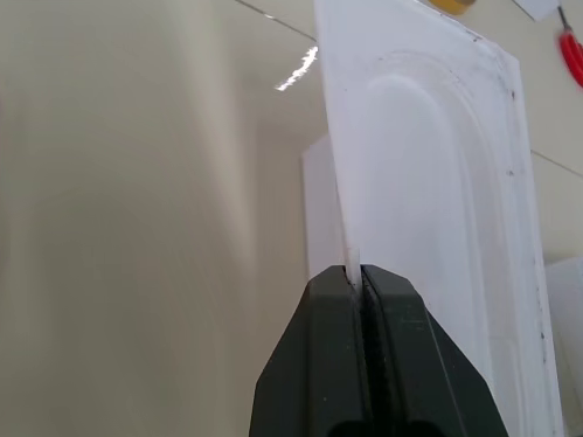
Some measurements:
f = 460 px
The image puts point [448, 162] at a depth of 158 mm.
Point [439, 89] and point [521, 178] are 45 mm apart.
The z-distance from the camera to point [535, 320] is 149 mm.
The camera sees point [273, 210] at a depth of 187 mm.
Of point [439, 89] and point [492, 415], the one nearer the lens is point [492, 415].
